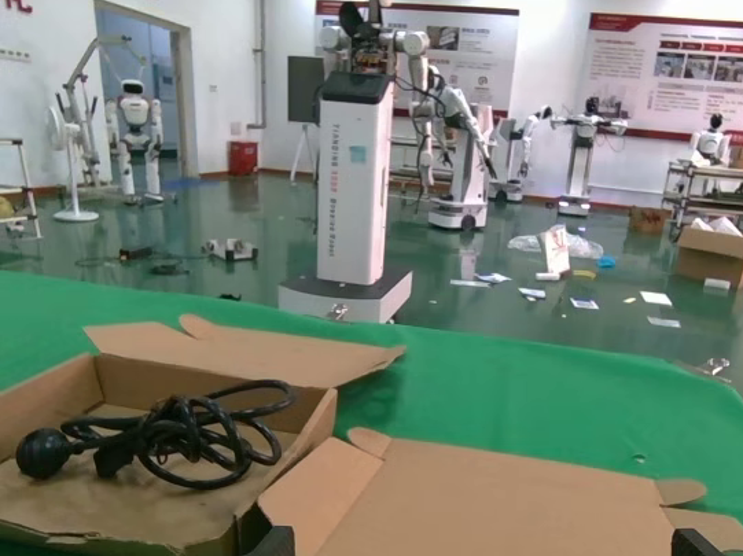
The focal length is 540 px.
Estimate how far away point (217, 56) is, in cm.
619.3
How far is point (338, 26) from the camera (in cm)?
248.4
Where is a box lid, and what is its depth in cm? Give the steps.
Position in the image: (300, 361)
Endpoints: (88, 326), (376, 370)
Apparent size = √((376 - 88)² + (370 - 326)²) = 291 px
Physical size ≈ 31.0 cm
Distance = focal length · physical size / apparent size = 540 · 31.0 / 291 = 57.5 cm
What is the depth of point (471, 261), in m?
4.444
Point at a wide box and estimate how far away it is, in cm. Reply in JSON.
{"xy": [718, 256], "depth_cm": 436.1}
